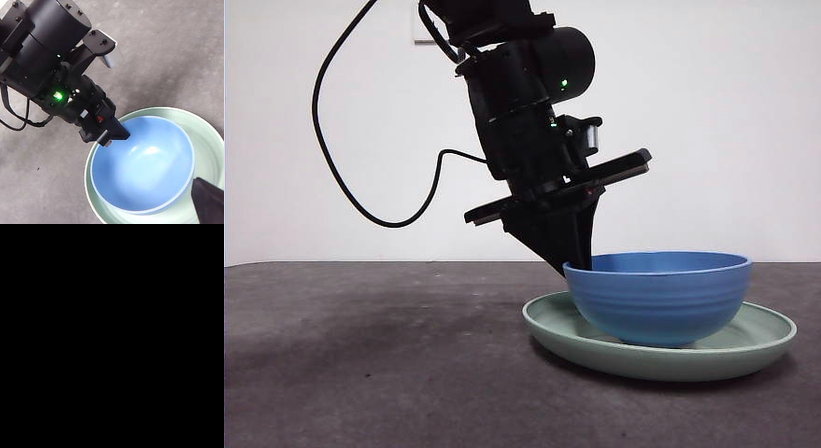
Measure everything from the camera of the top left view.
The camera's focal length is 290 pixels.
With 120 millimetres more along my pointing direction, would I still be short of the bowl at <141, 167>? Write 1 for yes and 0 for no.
1

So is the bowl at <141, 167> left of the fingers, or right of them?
right

